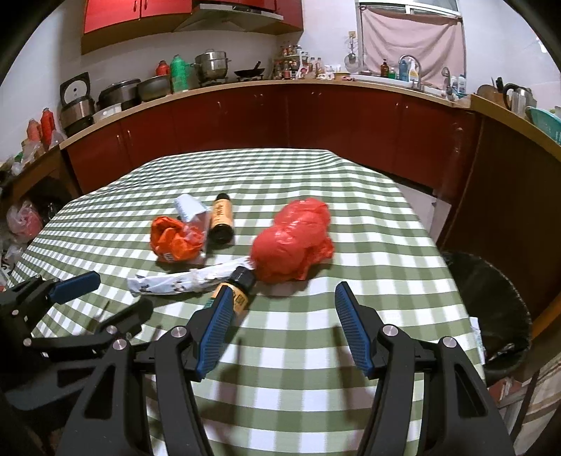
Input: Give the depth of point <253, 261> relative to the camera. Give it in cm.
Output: 15.5 cm
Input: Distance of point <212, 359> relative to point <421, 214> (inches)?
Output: 59.2 in
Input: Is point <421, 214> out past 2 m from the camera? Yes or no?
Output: no
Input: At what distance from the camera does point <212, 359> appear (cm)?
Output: 7.4 cm
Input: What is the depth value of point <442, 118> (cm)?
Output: 100.4 cm
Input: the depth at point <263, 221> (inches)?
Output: 9.4 in
